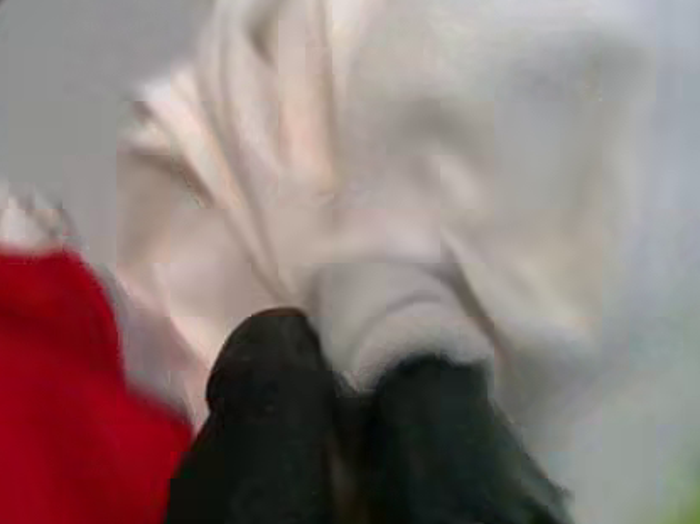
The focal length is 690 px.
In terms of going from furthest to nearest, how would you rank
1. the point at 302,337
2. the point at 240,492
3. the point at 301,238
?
1. the point at 301,238
2. the point at 302,337
3. the point at 240,492

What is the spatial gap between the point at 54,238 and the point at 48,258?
0.037 ft

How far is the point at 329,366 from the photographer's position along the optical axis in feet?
0.247

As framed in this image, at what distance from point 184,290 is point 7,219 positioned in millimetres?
228

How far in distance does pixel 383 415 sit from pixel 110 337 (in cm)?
21.7

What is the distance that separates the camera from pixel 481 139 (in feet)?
0.322

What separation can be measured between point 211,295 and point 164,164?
3.2 cm

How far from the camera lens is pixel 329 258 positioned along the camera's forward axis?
3.78 inches

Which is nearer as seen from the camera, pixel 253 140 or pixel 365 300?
pixel 365 300

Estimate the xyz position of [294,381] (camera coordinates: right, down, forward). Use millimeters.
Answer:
(-6, 12, 69)

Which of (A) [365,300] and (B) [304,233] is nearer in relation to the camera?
(A) [365,300]

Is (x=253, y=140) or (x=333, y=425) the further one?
(x=253, y=140)

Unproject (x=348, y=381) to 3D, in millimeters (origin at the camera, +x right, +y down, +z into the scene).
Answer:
(0, 13, 73)

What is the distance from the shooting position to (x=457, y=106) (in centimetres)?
9.9

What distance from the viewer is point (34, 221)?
1.016ft

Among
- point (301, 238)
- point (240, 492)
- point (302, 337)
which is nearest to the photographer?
point (240, 492)

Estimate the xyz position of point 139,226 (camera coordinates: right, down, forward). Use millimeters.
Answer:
(-47, -8, 147)

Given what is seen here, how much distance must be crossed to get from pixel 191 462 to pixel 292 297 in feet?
0.126

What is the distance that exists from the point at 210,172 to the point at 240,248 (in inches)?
0.64

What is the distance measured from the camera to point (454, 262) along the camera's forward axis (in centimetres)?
9.2

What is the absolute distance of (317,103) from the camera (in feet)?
0.376

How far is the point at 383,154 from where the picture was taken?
10.3 cm

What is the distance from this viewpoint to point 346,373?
0.242 ft
